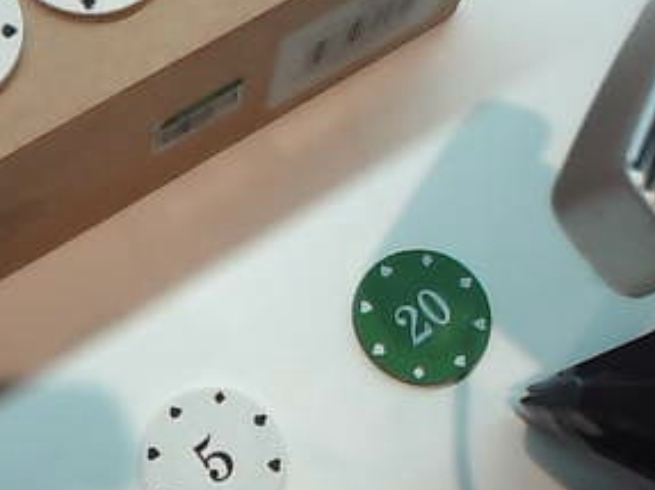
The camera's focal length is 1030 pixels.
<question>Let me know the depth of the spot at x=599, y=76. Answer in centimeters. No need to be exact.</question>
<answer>33 cm</answer>
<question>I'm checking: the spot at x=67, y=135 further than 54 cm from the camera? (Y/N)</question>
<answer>N</answer>
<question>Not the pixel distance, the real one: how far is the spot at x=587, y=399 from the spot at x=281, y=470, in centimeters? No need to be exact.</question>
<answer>8 cm</answer>
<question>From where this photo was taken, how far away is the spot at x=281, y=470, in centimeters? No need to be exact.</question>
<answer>27 cm</answer>
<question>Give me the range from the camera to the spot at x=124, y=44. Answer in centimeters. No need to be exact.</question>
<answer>23 cm</answer>
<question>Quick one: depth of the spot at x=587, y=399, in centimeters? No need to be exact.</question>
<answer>25 cm</answer>
